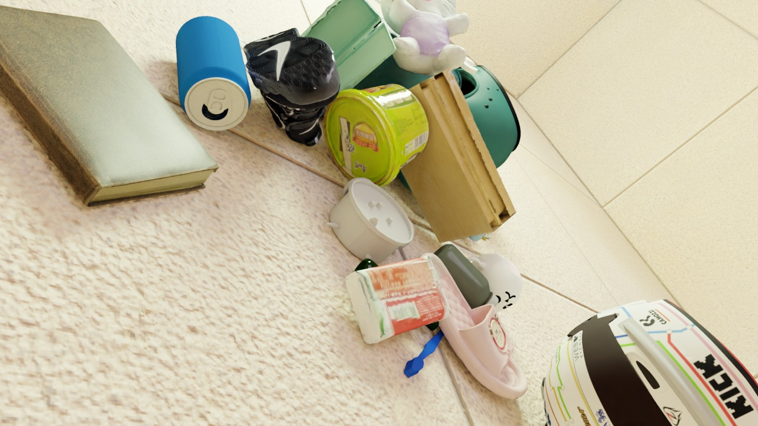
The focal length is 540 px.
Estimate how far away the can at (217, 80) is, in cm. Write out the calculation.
Edge pixels: (209, 16), (217, 130)
True size parallel to the image plane ≈ 13.7 cm
Size in pixels = √((217 − 209)² + (130 − 16)²) = 114 px
Depth = focal length × true size / size in pixels = 540 × 13.7 / 114 = 64.9 cm
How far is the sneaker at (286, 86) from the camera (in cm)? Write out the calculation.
Edge pixels: (295, 28), (296, 142)
True size parallel to the image plane ≈ 15.0 cm
Size in pixels = √((296 − 295)² + (142 − 28)²) = 114 px
Depth = focal length × true size / size in pixels = 540 × 15.0 / 114 = 71.1 cm
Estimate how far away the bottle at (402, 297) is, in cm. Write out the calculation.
Edge pixels: (353, 308), (438, 282)
True size parallel to the image plane ≈ 10.7 cm
Size in pixels = √((438 − 353)² + (308 − 282)²) = 89 px
Depth = focal length × true size / size in pixels = 540 × 10.7 / 89 = 64.9 cm
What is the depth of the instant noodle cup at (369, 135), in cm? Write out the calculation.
Edge pixels: (323, 133), (429, 133)
True size parallel to the image plane ≈ 15.4 cm
Size in pixels = 429 − 323 = 106 px
Depth = focal length × true size / size in pixels = 540 × 15.4 / 106 = 78.5 cm
